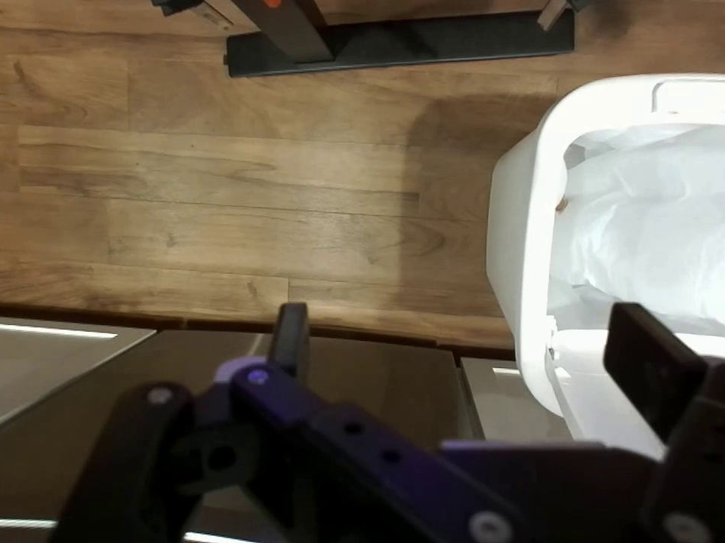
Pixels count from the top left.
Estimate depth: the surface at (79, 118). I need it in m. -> 1.238 m
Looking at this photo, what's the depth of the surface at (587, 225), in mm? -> 864 mm
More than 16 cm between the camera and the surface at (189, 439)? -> no
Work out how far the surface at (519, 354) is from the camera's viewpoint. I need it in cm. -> 64.8 cm
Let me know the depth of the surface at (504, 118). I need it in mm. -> 1155 mm
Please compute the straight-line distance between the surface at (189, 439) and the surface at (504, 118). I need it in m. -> 1.154 m
